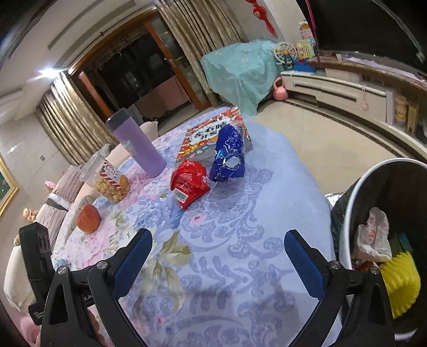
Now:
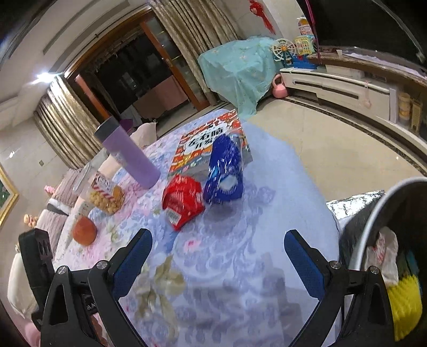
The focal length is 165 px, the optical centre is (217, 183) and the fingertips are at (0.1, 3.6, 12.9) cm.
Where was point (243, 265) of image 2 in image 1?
[246, 231]
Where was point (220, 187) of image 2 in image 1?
[225, 165]
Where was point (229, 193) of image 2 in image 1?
[233, 170]
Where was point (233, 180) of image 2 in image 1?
[237, 160]
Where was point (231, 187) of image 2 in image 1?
[235, 166]
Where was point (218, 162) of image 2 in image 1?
[223, 145]
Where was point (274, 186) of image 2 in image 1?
[272, 168]
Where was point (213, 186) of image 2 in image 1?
[219, 165]
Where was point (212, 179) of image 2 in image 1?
[218, 159]
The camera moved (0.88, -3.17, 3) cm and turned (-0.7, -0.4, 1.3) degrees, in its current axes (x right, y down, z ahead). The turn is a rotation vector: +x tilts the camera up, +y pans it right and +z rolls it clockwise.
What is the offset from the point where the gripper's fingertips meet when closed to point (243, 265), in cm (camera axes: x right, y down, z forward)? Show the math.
Match in image 1: (246, 231)
Lens distortion: too large to triangulate
Estimated depth ~ 15.4 cm
Right of the camera ~ 2.8 cm
Down from the camera ~ 8.6 cm
Offset = (right, down, depth) - fingertips = (2.8, 8.6, 15.4) - (0.1, 3.6, 12.9) = (2.7, 5.0, 2.5) cm
Would the fingertips close on that exact spot? no
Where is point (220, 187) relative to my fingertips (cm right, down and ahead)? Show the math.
Match in image 1: (225, 165)
Lens distortion: small
Corrected for the turn = (225, 165) rotated by (0.7, 0.4, -1.3) degrees = (226, 163)
Parallax in y = 163 - 187 = -24 px
Pixels from centre = 163 - 183 = -20 px
Depth = (focal length * move down - pixels from centre * move ahead) / parallax = (165 * (-3.17) - (-20) * 3) / (-24) = (-523.05 - (-60)) / (-24) = -463.05 / (-24) = 19.3 cm
Right of the camera = (x - centre x) * depth / focal length = (220 - 217) * 19.3 / 165 = 0.4 cm
Down from the camera = (y - centre y) * depth / focal length = (187 - 183) * 19.3 / 165 = 0.5 cm
Offset = (right, down, depth) - fingertips = (0.4, 0.5, 19.3) - (0.1, 3.6, 12.9) = (0.3, -3.1, 6.4) cm
Would the fingertips close on that exact spot? no
